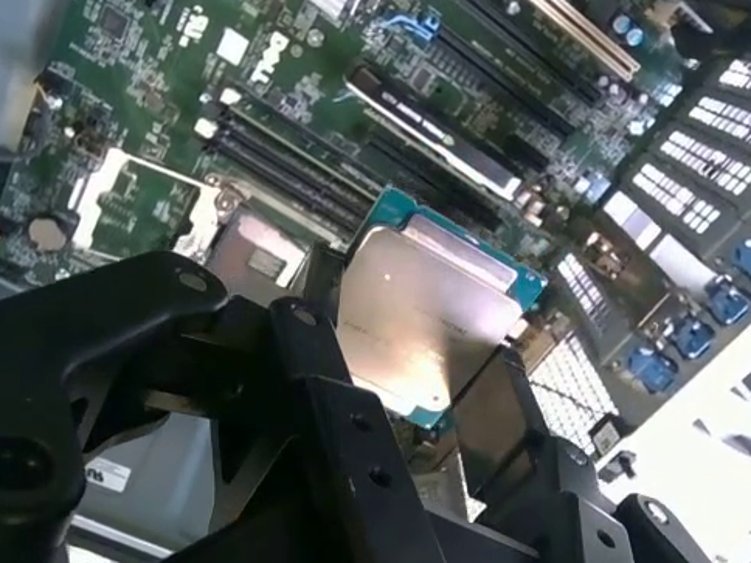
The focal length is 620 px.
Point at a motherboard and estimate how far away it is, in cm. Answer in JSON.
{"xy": [204, 100], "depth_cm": 31.3}
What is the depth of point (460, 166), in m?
0.270
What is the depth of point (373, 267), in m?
0.137
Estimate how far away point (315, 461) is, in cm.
8.0
